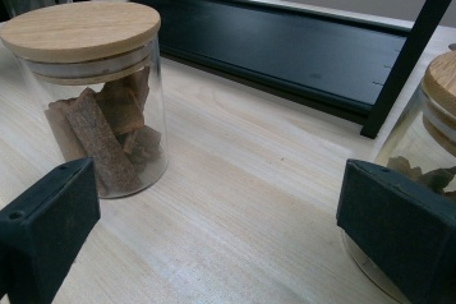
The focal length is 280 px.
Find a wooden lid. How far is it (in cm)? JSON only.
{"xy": [87, 31], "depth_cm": 11.1}
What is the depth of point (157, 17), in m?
0.124
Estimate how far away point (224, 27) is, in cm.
34.3
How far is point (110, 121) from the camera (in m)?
0.126
